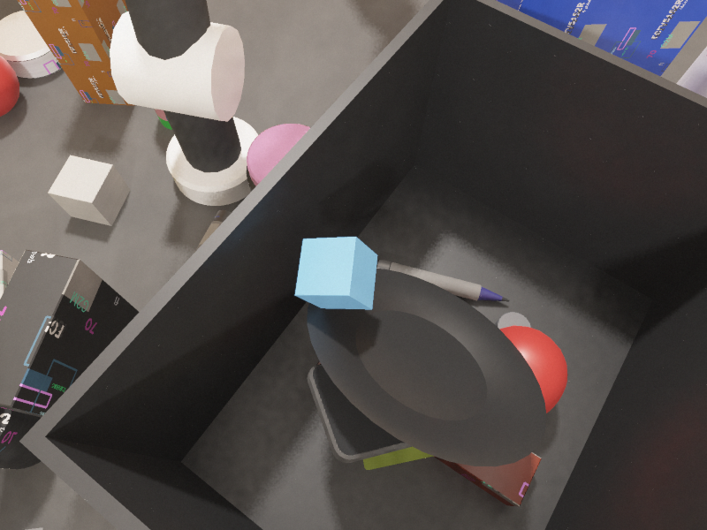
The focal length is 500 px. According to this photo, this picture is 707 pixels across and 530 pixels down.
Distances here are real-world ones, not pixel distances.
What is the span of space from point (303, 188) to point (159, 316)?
126 millimetres

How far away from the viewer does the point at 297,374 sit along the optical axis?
466mm

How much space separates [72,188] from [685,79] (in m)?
0.64

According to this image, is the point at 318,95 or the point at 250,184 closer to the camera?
the point at 250,184

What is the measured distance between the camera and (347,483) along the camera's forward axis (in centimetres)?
42.8

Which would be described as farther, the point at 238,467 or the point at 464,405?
the point at 238,467

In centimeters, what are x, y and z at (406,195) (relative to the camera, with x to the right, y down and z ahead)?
(5.8, -7.6, 54.9)

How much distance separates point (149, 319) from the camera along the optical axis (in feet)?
0.85

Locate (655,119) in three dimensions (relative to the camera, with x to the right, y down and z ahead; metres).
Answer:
(0.214, -0.103, 0.354)

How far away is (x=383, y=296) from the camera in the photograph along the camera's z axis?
1.293 feet

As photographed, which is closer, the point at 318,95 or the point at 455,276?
the point at 455,276

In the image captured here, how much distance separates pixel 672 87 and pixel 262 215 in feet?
0.94

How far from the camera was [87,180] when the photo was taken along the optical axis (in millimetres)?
497

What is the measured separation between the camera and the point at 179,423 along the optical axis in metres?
0.38

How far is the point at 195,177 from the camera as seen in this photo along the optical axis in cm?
51.6

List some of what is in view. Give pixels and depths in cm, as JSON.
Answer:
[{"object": "box", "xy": [53, 329], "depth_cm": 30.8}, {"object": "block", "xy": [90, 190], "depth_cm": 49.3}, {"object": "plate", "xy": [432, 373], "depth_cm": 34.9}, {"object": "marker", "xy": [444, 282], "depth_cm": 49.0}]

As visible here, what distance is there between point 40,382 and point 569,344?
0.44 meters

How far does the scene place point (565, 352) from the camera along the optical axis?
0.48 metres
